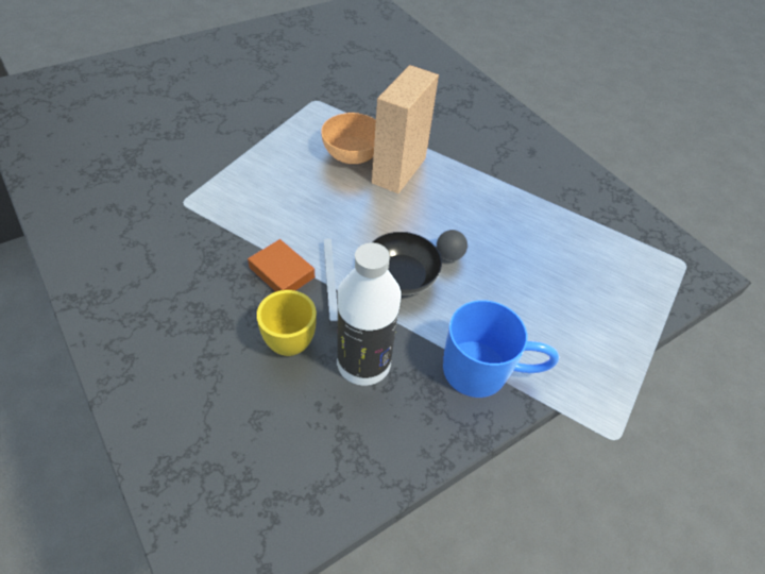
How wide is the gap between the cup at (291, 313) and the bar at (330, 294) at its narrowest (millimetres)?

22 millimeters.

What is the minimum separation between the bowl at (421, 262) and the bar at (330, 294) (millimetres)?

38 millimeters.

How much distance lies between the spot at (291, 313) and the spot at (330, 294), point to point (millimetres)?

54 millimeters.

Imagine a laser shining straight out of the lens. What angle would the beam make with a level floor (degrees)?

51°.

